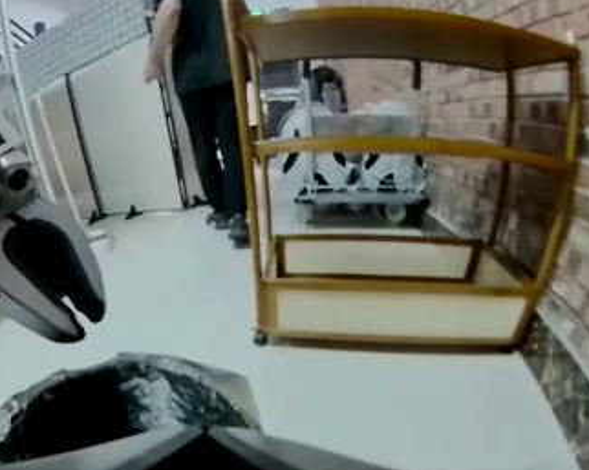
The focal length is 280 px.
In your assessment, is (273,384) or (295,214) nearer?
(273,384)

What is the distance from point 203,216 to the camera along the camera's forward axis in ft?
6.074

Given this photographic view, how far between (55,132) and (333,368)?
2872 mm

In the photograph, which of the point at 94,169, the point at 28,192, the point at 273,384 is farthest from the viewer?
the point at 94,169

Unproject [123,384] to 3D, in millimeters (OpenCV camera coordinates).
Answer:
(-153, 137, 196)

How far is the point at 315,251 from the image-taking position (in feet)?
2.825

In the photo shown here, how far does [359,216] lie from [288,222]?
16.69 inches

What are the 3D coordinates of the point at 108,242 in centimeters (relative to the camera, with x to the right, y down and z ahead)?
(-100.6, 0.4, 130.0)

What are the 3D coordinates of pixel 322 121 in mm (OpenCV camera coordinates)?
(142, -514, 1301)

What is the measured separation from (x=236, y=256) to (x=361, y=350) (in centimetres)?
70.1

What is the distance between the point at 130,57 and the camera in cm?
168.7

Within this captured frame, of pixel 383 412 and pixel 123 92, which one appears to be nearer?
pixel 383 412

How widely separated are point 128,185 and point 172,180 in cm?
44.1

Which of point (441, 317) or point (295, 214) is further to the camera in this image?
point (295, 214)

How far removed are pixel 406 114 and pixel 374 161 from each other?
271 mm

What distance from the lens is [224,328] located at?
0.713m

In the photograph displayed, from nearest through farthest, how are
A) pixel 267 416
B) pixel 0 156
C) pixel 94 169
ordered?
pixel 0 156 → pixel 267 416 → pixel 94 169

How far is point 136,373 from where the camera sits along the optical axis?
0.200 meters

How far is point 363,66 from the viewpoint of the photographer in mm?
2500

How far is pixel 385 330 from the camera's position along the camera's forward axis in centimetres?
61.0

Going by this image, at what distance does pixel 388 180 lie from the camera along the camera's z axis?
1.419 m

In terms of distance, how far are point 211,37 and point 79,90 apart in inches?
59.32

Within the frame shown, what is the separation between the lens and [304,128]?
1.303 metres
